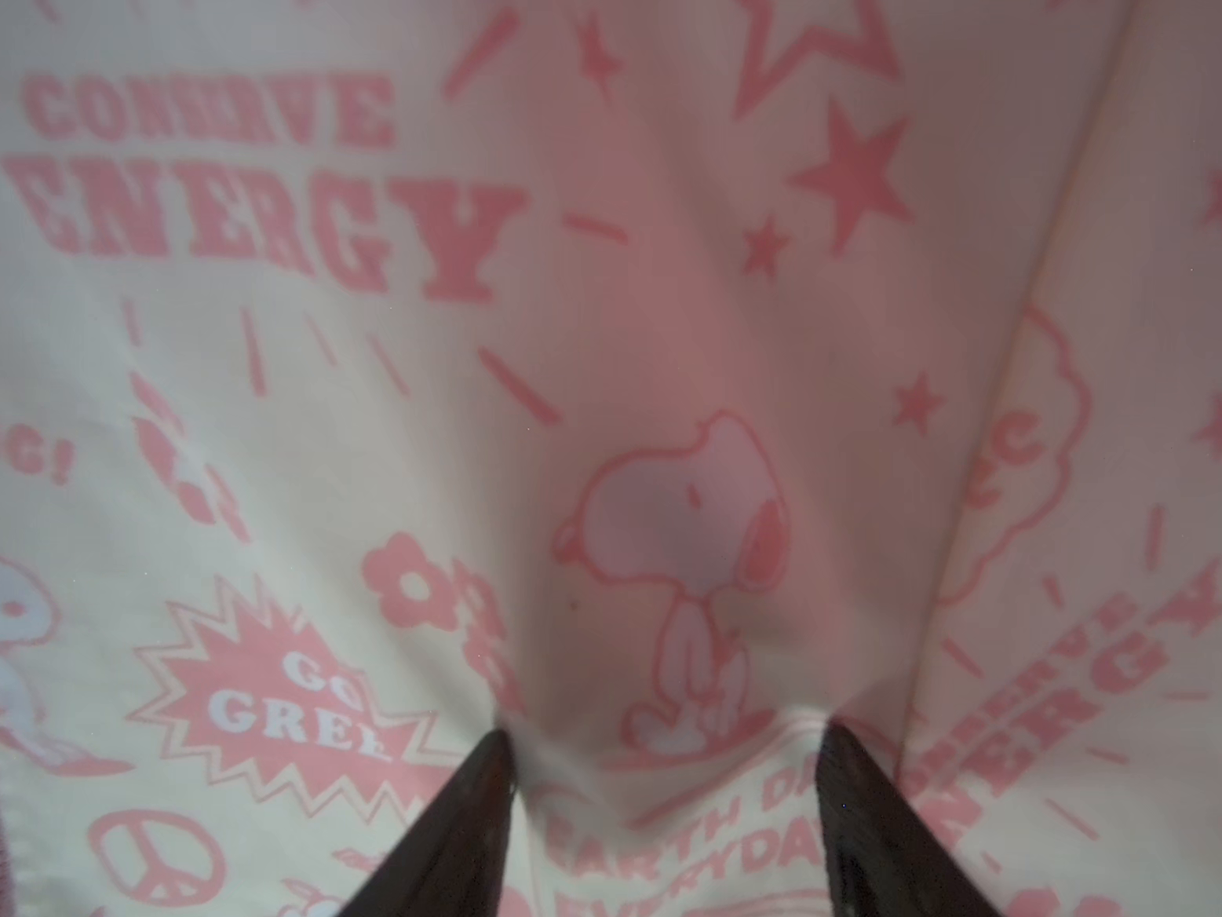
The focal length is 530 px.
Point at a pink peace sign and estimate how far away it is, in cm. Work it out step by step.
Pixel: (147, 878)
Endpoints: (93, 849), (225, 867)
Size in pixels = √((225 − 93)² + (867 − 849)²) = 133 px
Real size ≈ 3.1 cm
Depth = focal length × real size / size in pixels = 530 × 3.1 / 133 = 12.4 cm
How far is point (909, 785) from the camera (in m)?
0.101
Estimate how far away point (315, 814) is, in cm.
11.3
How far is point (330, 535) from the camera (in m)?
0.083
